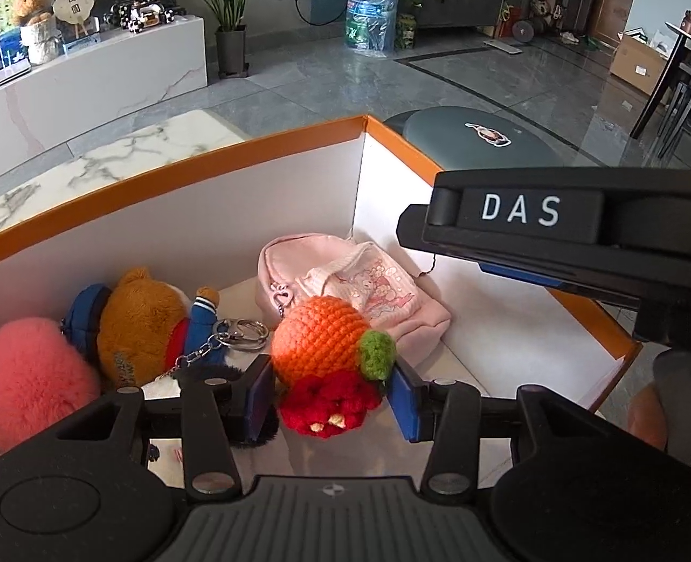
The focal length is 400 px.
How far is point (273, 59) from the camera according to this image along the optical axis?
1.693m

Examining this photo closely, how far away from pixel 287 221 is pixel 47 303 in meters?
0.166

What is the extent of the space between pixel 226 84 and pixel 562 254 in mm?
1682

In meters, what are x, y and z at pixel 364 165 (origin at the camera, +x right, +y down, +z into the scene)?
(0.013, -0.080, 0.272)

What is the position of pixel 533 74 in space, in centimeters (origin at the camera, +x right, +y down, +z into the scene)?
(122.4, -131.5, 214.7)

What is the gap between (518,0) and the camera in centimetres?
274.4

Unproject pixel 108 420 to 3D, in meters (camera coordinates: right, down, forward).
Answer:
(-0.057, 0.034, 0.081)

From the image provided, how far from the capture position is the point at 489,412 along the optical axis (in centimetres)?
9.6

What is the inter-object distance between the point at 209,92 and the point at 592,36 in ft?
17.127

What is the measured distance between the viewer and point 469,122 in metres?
0.512

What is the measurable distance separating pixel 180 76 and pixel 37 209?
4.159ft

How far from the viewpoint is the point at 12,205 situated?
323 millimetres

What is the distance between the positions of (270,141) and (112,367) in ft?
0.500

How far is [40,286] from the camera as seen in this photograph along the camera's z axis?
0.581ft

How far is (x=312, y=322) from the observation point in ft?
0.457

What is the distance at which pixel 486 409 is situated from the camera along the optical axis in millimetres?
97

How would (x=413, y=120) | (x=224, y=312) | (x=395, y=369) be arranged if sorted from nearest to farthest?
1. (x=395, y=369)
2. (x=224, y=312)
3. (x=413, y=120)

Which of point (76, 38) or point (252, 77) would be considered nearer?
point (76, 38)

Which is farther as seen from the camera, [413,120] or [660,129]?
[660,129]

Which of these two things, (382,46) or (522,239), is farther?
(382,46)

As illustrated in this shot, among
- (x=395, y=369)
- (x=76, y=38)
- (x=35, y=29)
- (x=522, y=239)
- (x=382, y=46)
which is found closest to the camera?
(x=522, y=239)

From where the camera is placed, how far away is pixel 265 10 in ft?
5.431

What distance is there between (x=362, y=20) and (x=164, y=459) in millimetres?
2138
